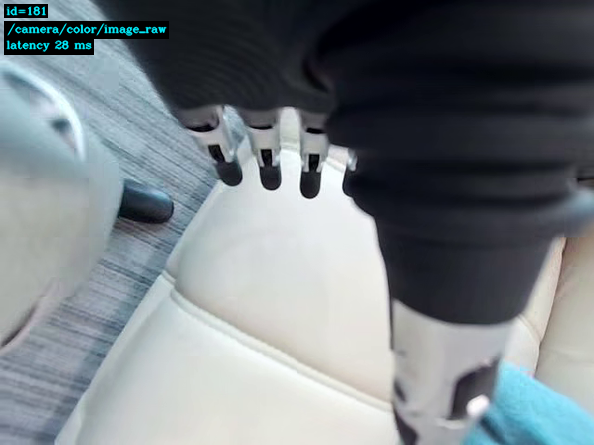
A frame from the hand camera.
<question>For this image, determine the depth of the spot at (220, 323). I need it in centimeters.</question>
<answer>20.9</answer>
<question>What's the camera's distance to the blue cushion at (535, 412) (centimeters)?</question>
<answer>23.5</answer>
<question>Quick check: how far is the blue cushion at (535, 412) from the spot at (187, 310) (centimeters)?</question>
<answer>30.4</answer>
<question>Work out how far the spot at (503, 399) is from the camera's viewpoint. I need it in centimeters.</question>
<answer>24.6</answer>
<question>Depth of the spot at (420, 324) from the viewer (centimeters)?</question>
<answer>6.9</answer>
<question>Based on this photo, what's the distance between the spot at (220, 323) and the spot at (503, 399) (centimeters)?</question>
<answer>25.5</answer>
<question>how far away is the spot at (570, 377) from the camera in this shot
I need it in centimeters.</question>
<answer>40.0</answer>
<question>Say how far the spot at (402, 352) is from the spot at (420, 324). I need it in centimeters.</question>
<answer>1.6</answer>
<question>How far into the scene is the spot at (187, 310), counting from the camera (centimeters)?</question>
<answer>22.3</answer>
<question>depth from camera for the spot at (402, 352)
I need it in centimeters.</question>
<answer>7.9</answer>
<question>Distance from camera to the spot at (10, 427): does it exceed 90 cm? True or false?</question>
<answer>false</answer>
